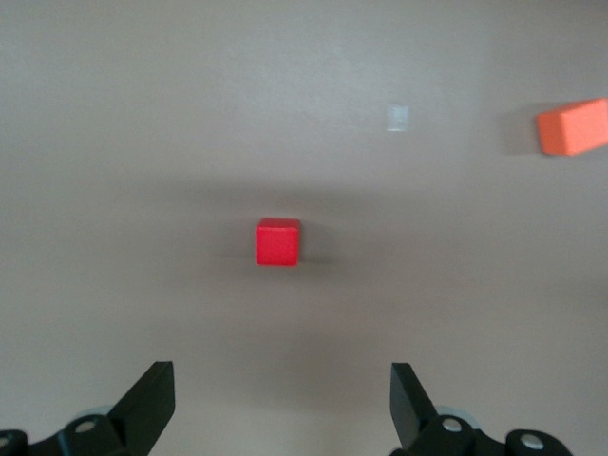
Operator: What is the projected distance from the fingertips to the block at column 573, row 128 along the approach direction in inches? Roughly is fine. Leave out the unit.
Robot: 10
Operator: wrist view, how much up or down to line the jaws with the block at column 573, row 128 in inches? Roughly is fine. Leave out the unit. Count down as positive.
Robot: -6
Operator: By how much, and which way, is the block at column 573, row 128 off to the side of the gripper in inches? Roughly is fine. Leave out the unit. Count right as positive.
Robot: 12
